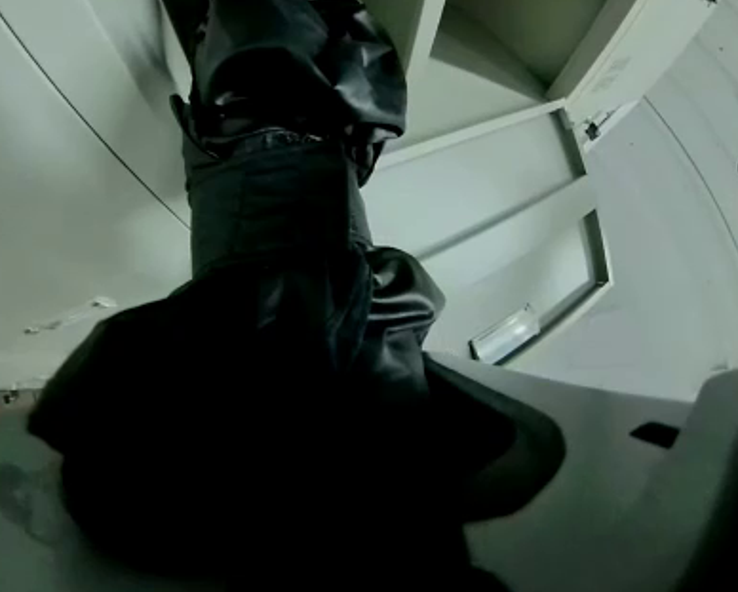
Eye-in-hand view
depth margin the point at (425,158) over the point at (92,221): 130 millimetres.
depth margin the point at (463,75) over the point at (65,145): 215 millimetres.
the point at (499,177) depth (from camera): 280 millimetres.
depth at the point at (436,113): 269 millimetres.
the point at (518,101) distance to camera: 294 millimetres.
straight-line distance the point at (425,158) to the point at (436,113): 68 millimetres.
